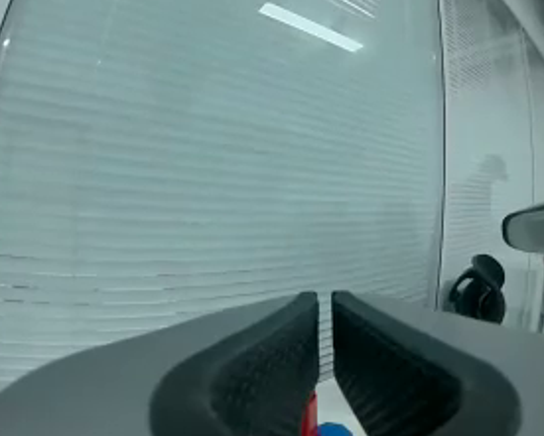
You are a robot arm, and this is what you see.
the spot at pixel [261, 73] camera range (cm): 51.3
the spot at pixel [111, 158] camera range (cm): 42.0
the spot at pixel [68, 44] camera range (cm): 35.8
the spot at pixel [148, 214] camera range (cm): 46.0
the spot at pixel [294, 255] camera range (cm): 60.4
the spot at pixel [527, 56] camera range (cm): 128.5
